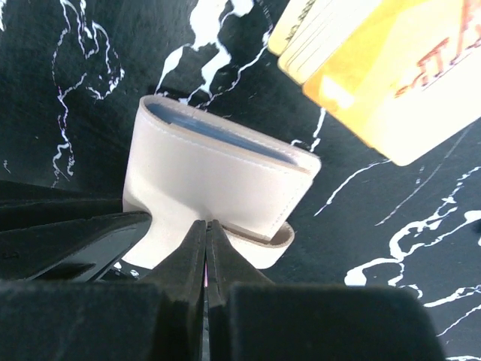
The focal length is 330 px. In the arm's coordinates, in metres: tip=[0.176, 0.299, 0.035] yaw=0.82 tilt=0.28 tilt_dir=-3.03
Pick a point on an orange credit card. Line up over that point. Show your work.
Orange credit card: pixel (425, 68)
Spot straight below the gripper: (209, 213)
Gap right in the image ≈ 0.068 m
Gap up in the image ≈ 0.073 m
Image right, in the arm's axes = (cos(yaw), sin(yaw)) = (cos(0.82), sin(0.82)) = (0.682, 0.731)
Image up, in the arm's axes = (-sin(yaw), cos(yaw)) = (-0.731, 0.682)
Move = gap right × image right + gap up × image up = 0.068 × (0.682, 0.731) + 0.073 × (-0.731, 0.682) = (-0.007, 0.099) m
Target = tip + move = (0.176, 0.299) + (-0.007, 0.099) = (0.169, 0.398) m
Distance to move = √((-0.007)² + 0.099²) = 0.099 m
Lined up before moving (within 0.02 m)? 0.099 ≥ 0.02, so no
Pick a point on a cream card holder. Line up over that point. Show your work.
Cream card holder: pixel (213, 171)
Spot straight below the gripper: (209, 213)
Gap right in the image ≈ 0.001 m
Gap up in the image ≈ 0.025 m
Image right, in the arm's axes = (cos(yaw), sin(yaw)) = (cos(0.82), sin(0.82)) = (0.682, 0.731)
Image up, in the arm's axes = (-sin(yaw), cos(yaw)) = (-0.731, 0.682)
Move = gap right × image right + gap up × image up = 0.001 × (0.682, 0.731) + 0.025 × (-0.731, 0.682) = (-0.018, 0.018) m
Target = tip + move = (0.176, 0.299) + (-0.018, 0.018) = (0.158, 0.317) m
Distance to move = √((-0.018)² + 0.018²) = 0.025 m
Lined up before moving (within 0.02 m)? 0.025 ≥ 0.02, so no
